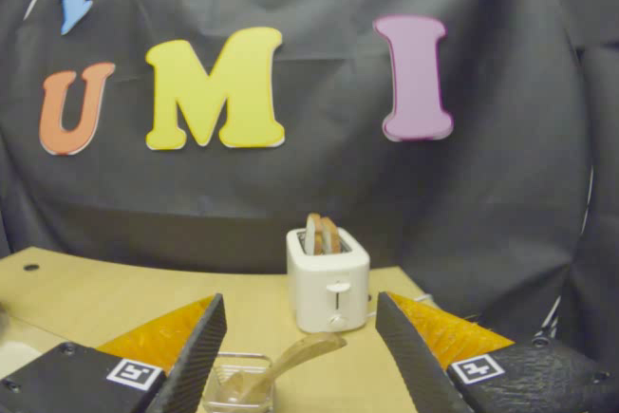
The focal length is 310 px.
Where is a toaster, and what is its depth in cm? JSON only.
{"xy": [328, 280], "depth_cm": 45.8}
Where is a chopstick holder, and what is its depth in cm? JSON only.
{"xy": [241, 393], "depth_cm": 24.0}
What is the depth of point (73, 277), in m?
0.65
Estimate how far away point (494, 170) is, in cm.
60.5
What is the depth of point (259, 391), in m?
0.24
